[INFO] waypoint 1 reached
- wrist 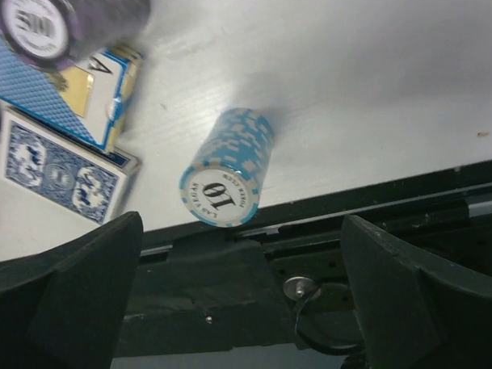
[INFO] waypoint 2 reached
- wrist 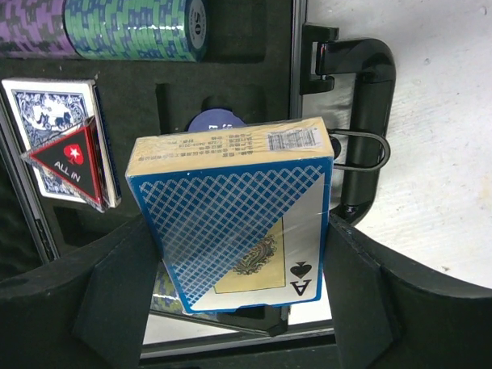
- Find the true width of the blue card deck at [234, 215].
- 63 mm
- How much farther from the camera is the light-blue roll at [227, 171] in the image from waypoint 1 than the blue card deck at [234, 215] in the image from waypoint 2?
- 41 mm
